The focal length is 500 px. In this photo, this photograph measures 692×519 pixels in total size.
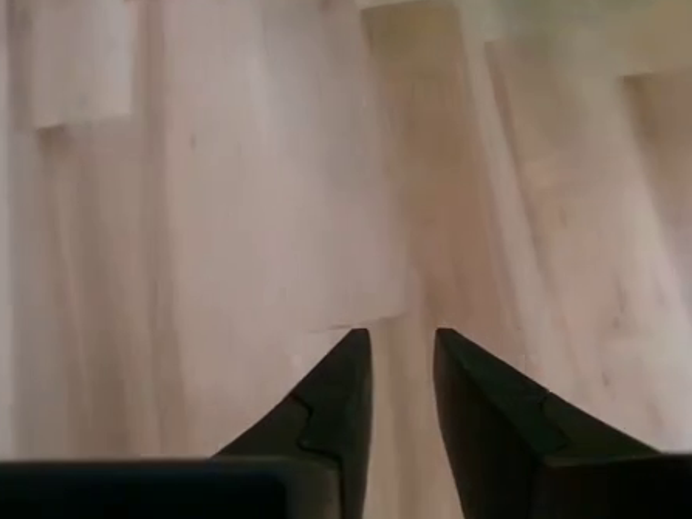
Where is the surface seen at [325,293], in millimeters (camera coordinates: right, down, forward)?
(-7, 11, 167)

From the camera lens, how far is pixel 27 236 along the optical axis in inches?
6.78

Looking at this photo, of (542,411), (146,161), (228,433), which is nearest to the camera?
(542,411)

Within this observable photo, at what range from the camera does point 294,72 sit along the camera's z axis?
186mm

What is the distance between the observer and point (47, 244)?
17.2 centimetres

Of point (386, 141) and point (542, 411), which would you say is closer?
point (542, 411)

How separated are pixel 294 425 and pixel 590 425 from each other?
0.038 meters

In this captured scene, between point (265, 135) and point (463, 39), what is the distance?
8.4cm

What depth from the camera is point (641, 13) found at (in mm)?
191

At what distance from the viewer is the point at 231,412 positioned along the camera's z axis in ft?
0.520

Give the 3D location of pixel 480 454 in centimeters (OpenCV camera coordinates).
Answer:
(2.1, 3.0, 7.5)

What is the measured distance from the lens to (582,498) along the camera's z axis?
4.8 centimetres

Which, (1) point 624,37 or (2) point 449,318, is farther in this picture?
(1) point 624,37

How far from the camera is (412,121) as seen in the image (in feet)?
0.595

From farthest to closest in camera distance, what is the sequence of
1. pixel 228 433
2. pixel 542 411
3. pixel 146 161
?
pixel 146 161
pixel 228 433
pixel 542 411

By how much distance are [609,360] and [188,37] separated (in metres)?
0.188

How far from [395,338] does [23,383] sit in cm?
11.9

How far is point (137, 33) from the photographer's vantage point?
0.624ft

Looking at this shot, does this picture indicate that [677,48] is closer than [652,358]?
No

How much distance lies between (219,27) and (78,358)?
0.128 meters

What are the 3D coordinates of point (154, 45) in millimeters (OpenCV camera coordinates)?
(-71, -80, 189)

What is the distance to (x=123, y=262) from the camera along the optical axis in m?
0.170

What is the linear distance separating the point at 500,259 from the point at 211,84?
0.398 feet
